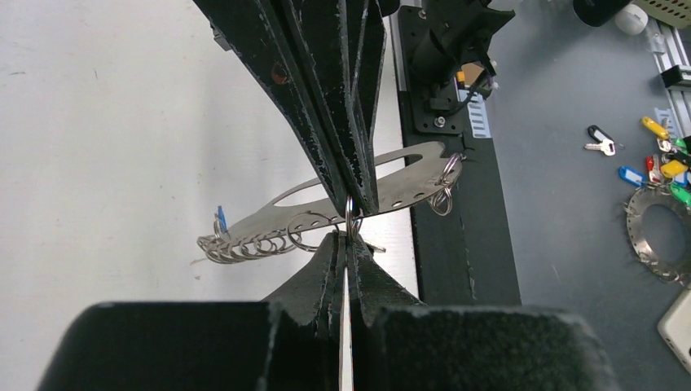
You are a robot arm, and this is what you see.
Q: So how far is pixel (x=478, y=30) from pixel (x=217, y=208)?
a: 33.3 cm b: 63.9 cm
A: a
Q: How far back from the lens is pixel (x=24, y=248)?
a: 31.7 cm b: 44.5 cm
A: a
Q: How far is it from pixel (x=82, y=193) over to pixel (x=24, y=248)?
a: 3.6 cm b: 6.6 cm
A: b
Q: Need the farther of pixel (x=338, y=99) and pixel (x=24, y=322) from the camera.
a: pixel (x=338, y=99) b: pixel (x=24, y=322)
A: b
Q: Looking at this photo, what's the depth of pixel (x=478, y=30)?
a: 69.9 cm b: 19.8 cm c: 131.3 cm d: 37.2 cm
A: d
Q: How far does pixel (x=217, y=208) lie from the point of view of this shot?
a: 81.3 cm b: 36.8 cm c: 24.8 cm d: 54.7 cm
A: b
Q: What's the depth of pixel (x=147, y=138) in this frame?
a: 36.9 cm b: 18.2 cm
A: a
